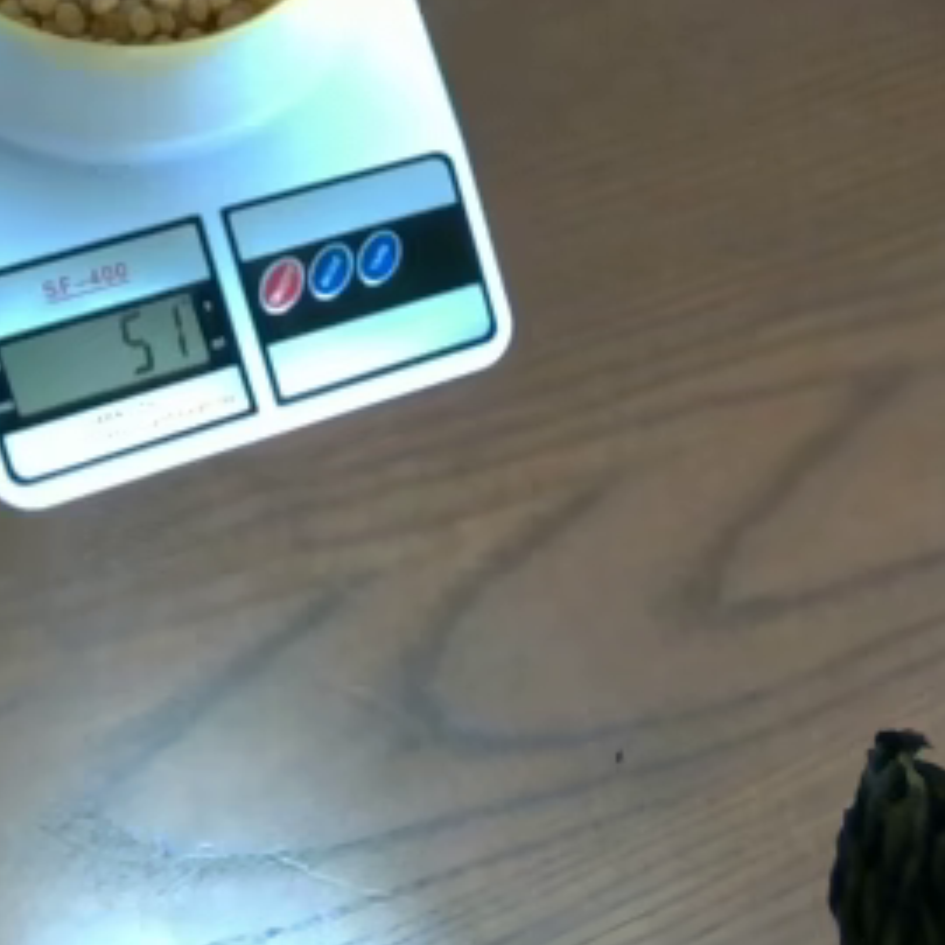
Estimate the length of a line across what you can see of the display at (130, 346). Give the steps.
Real size ≈ 5.1 cm
Endpoints: (12, 382), (200, 326)
Apparent size = √((200 − 12)² + (382 − 326)²) = 196 px
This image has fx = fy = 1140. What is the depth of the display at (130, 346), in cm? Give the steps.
Distance = focal length × real size / apparent size = 1140 × 5.1 / 196 = 29.7 cm
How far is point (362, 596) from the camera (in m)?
0.327
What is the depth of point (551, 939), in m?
0.328
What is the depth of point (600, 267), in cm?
35.2
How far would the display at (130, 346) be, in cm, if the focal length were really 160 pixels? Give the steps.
Distance = focal length × real size / apparent size = 160 × 5.1 / 196 = 4.2 cm
